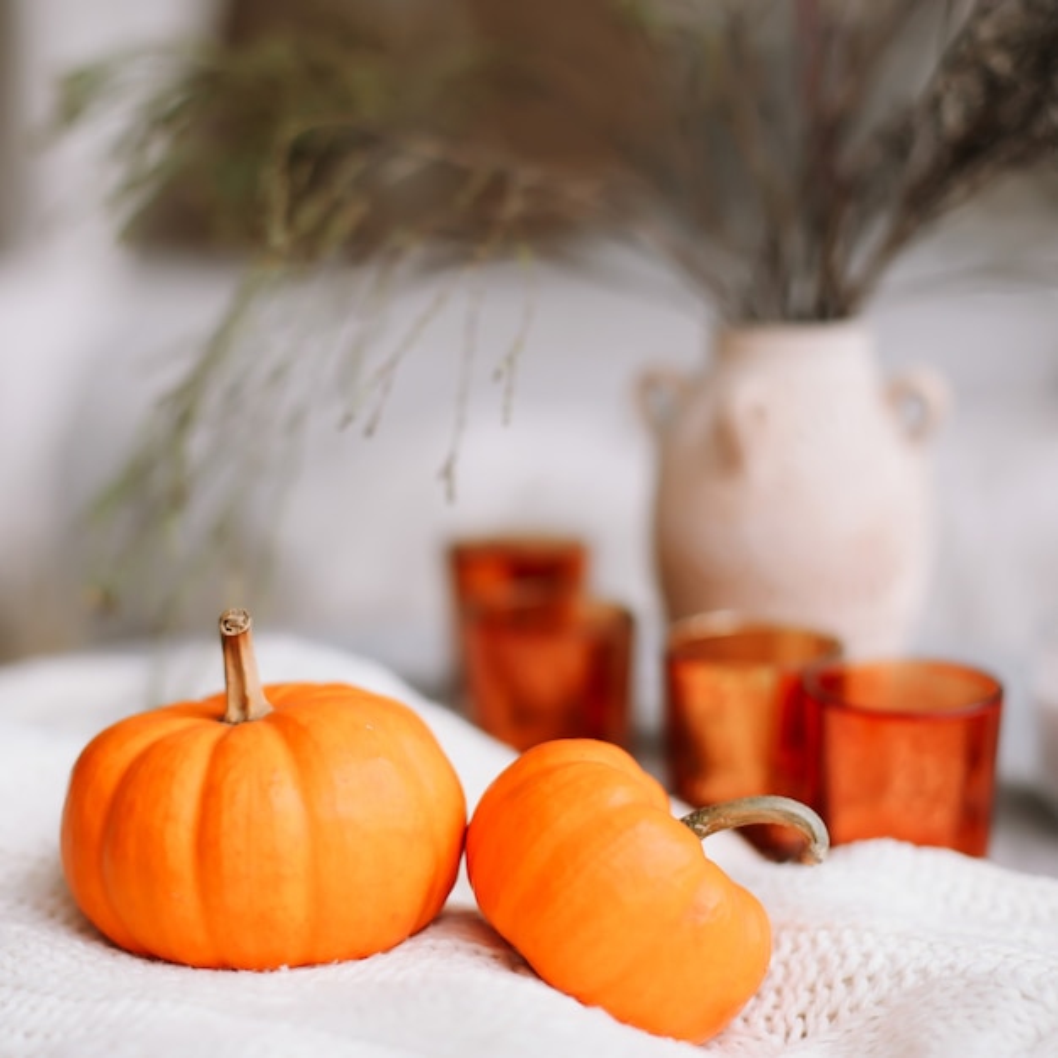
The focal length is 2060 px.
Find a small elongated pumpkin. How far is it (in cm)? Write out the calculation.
Pixel: (264, 823)
Edge pixels: (61, 837), (463, 810)
Apparent size = sqrt((463 - 61)**2 + (837 - 810)**2) = 403 px
Real size ~ 9.4 cm
Distance = focal length * real size / apparent size = 2060 * 9.4 / 403 = 48.0 cm
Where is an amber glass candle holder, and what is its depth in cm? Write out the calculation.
Pixel: (741, 714)
Edge pixels: (732, 614), (758, 847)
Apparent size = sqrt((758 - 732)**2 + (847 - 614)**2) = 234 px
Real size ~ 7.0 cm
Distance = focal length * real size / apparent size = 2060 * 7.0 / 234 = 61.6 cm
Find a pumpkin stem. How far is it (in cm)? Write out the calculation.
Pixel: (764, 815)
Edge pixels: (683, 817), (825, 830)
Apparent size = sqrt((825 - 683)**2 + (830 - 817)**2) = 143 px
Real size ~ 3.4 cm
Distance = focal length * real size / apparent size = 2060 * 3.4 / 143 = 49.0 cm
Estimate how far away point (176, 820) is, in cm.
47.8
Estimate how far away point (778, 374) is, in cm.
67.3
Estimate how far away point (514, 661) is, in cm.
66.0
